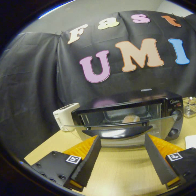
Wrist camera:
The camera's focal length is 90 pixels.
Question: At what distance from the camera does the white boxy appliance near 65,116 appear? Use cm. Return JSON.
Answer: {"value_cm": 53.3}

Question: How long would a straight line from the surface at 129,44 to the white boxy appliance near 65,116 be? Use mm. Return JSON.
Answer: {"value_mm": 781}

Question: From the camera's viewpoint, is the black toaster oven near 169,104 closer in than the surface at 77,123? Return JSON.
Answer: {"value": true}

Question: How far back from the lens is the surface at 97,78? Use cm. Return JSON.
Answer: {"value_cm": 77.2}

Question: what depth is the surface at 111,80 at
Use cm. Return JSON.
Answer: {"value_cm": 72.3}

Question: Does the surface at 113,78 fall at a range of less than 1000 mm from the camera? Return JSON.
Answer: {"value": true}

